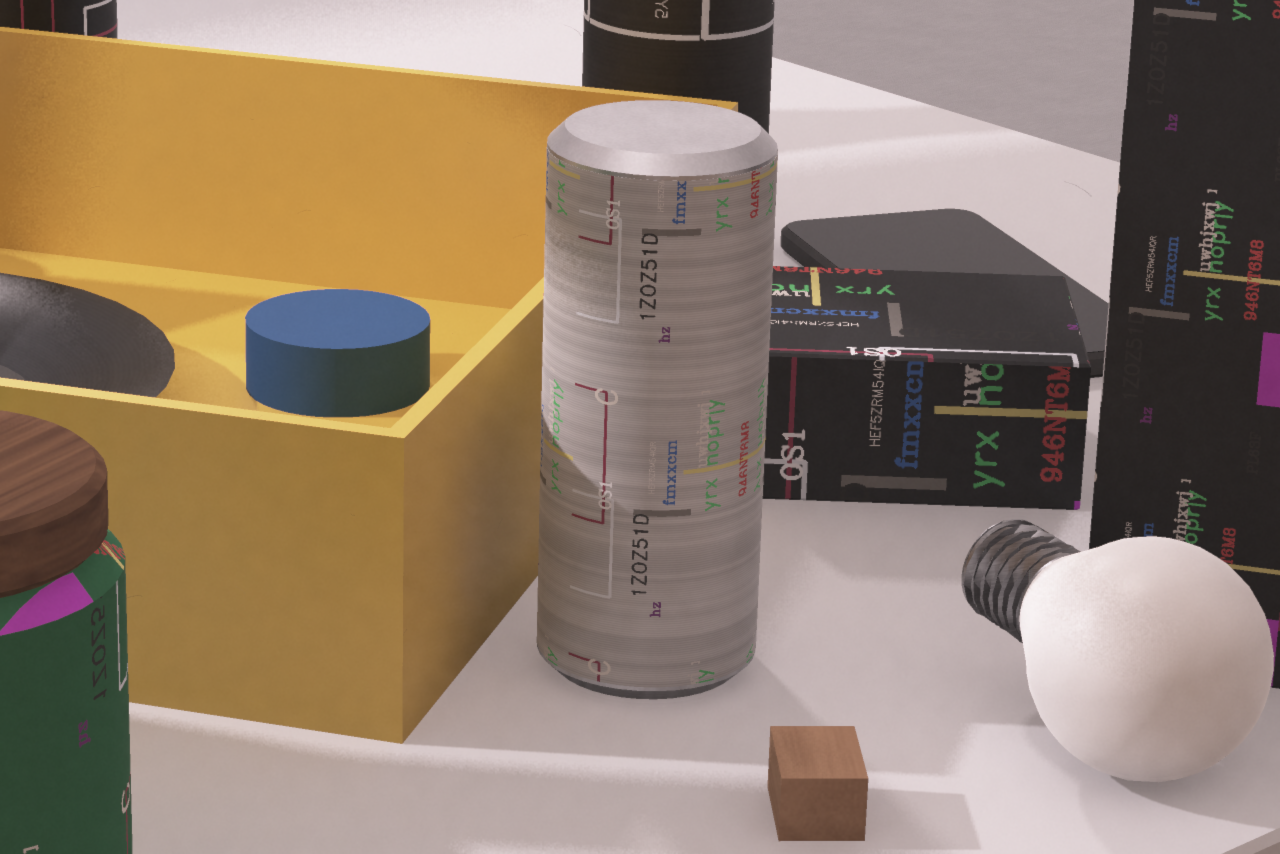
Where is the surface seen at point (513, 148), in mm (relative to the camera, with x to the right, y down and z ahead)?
(-39, -85, 1061)

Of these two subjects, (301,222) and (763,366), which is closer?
(763,366)

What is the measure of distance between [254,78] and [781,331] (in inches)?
8.68

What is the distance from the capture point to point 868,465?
0.94m

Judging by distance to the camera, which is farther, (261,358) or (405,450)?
(261,358)

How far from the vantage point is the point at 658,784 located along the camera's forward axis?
0.78m

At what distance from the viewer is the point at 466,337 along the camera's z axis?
1.05m

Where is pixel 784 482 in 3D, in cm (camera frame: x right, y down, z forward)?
(3.9, 1.5, 94.3)

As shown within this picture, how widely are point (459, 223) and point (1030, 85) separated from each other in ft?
12.13

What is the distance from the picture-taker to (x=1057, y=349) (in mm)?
939

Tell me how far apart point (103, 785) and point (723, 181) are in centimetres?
20.8

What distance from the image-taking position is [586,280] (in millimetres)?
788

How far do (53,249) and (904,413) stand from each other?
0.32 metres

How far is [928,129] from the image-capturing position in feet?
4.26

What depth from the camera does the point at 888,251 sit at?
1.13m

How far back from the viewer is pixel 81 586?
2.121 ft

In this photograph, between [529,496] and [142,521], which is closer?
[142,521]
